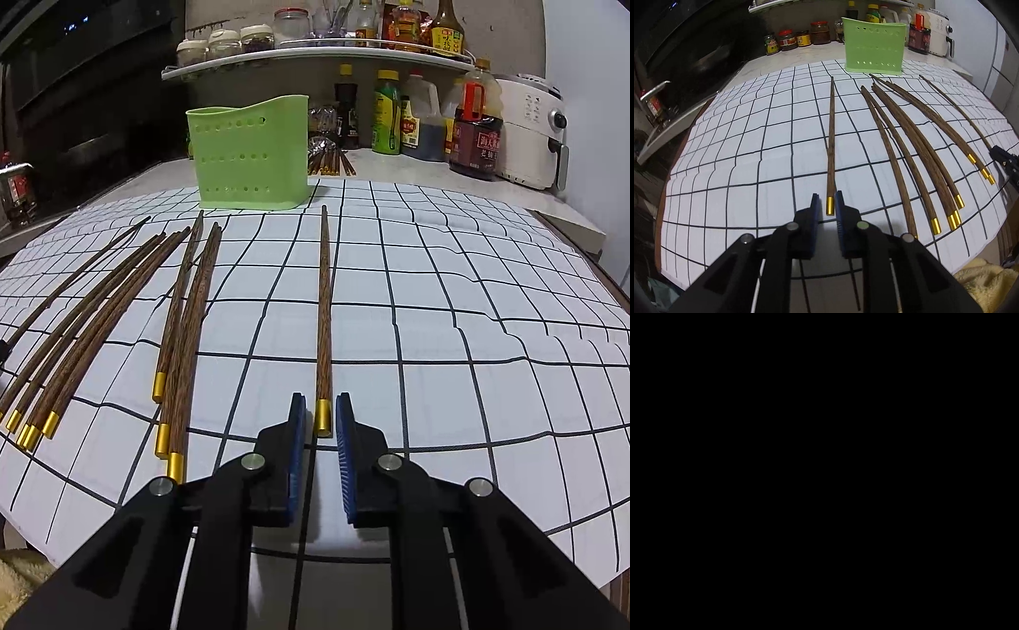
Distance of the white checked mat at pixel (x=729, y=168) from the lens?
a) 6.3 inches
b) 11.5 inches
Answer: a
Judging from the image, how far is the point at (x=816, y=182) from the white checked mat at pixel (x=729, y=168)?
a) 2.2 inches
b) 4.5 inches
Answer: b
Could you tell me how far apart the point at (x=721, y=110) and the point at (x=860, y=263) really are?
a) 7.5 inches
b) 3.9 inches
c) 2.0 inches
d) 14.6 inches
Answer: d
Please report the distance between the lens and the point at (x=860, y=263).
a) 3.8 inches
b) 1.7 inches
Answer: a
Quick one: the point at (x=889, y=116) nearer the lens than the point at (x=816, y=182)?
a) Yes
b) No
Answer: b
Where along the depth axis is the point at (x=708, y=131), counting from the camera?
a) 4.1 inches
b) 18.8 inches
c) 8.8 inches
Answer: c
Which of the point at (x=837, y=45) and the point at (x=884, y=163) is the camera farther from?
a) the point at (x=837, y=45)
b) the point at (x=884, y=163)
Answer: a
